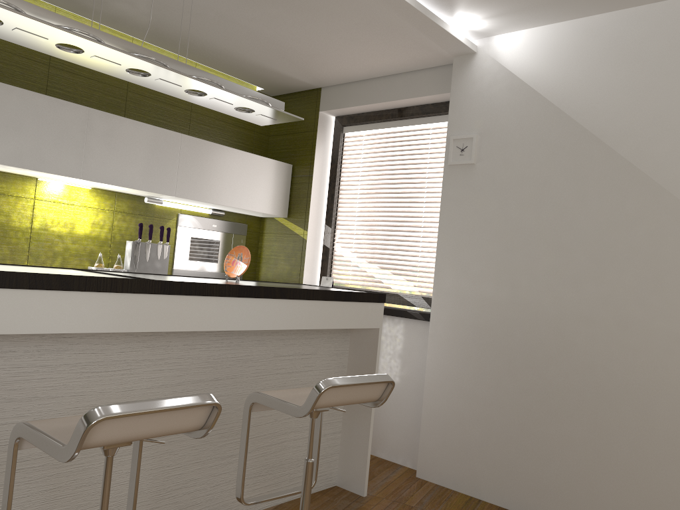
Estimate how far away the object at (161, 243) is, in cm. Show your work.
Edges: (161, 225), (159, 259)
Actual size ≈ 23.5 cm
Apparent size = sqrt((161 - 159)^2 + (259 - 225)^2) = 34 px
Focal length ≈ 590 px
Distance from the camera = focal length * actual size / apparent size = 590 * 23.5 / 34 = 407.8 cm
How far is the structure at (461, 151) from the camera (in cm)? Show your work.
Edges: (463, 136), (463, 164)
Actual size ≈ 17.5 cm
Apparent size = 164 - 136 = 28 px
Distance from the camera = focal length * actual size / apparent size = 590 * 17.5 / 28 = 368.8 cm
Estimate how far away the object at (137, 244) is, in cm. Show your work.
Edges: (140, 223), (133, 270)
Actual size ≈ 32.4 cm
Apparent size = sqrt((140 - 133)^2 + (270 - 223)^2) = 48 px
Distance from the camera = focal length * actual size / apparent size = 590 * 32.4 / 48 = 398.2 cm
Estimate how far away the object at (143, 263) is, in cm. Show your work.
Edges: (124, 257), (169, 257)
Actual size ≈ 31.4 cm
Apparent size = 169 - 124 = 45 px
Distance from the camera = focal length * actual size / apparent size = 590 * 31.4 / 45 = 411.7 cm
